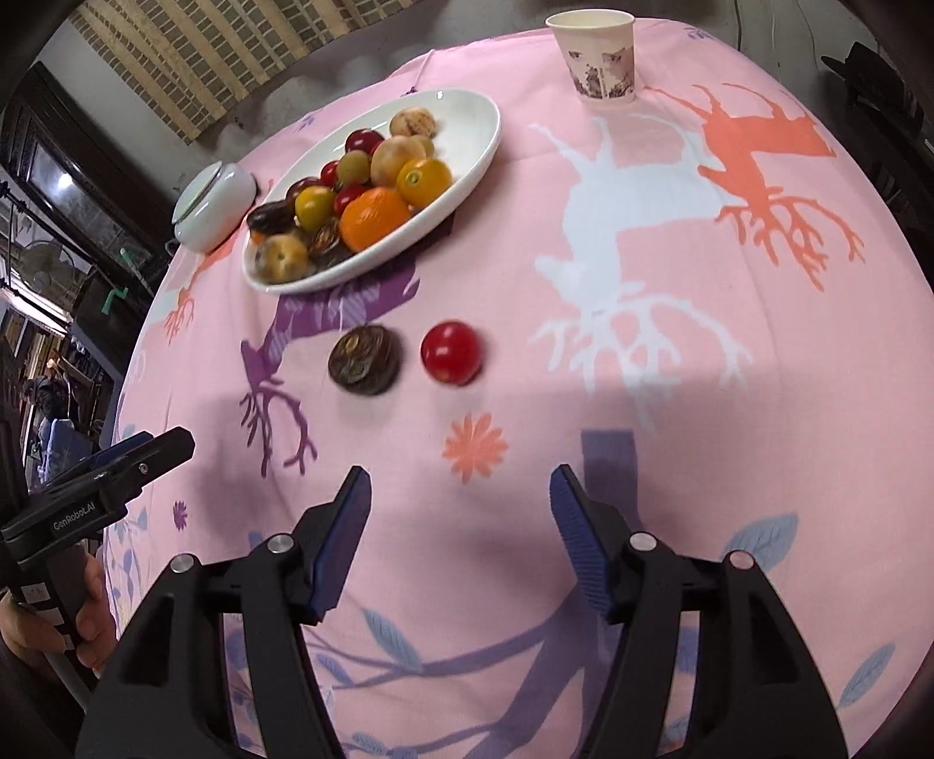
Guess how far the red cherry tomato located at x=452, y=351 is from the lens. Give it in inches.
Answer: 6.6 inches
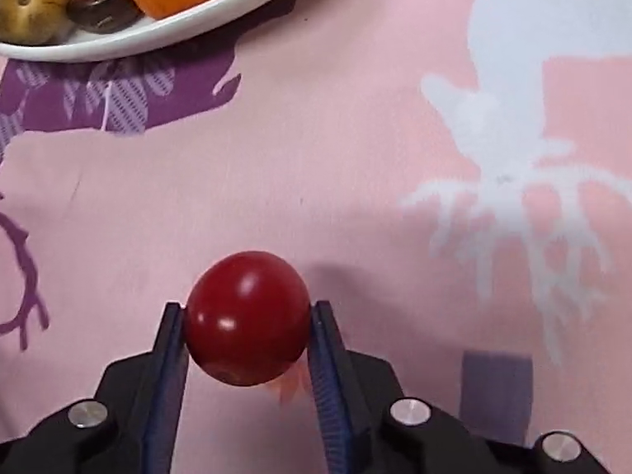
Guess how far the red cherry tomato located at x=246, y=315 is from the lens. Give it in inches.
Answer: 4.2 inches
